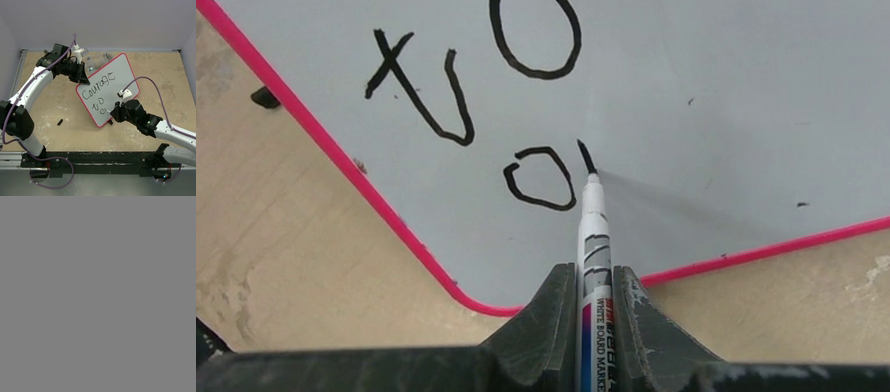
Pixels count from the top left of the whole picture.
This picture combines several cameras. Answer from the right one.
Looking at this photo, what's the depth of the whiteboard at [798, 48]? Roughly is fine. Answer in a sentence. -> In camera coordinates, the whiteboard at [798, 48] has a depth of 15cm.
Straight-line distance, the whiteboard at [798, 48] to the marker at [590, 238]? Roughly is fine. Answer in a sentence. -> The 3D distance between the whiteboard at [798, 48] and the marker at [590, 238] comes to 9cm.
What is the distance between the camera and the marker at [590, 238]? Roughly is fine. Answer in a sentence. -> The distance between the lens and the marker at [590, 238] is 15cm.
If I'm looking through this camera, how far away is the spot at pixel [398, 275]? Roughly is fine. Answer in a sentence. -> The depth at the spot at pixel [398, 275] is 31cm.
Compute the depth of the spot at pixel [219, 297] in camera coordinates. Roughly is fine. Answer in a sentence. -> The depth at the spot at pixel [219, 297] is 36cm.
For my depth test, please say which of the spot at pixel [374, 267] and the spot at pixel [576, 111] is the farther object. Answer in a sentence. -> Between the spot at pixel [576, 111] and the spot at pixel [374, 267], the one that lies farther from the camera is the spot at pixel [374, 267].
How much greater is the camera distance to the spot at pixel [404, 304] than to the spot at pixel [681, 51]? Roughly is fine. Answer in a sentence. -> The extra depth of the spot at pixel [404, 304] over the spot at pixel [681, 51] is 15cm.
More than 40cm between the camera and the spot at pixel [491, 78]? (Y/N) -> N.
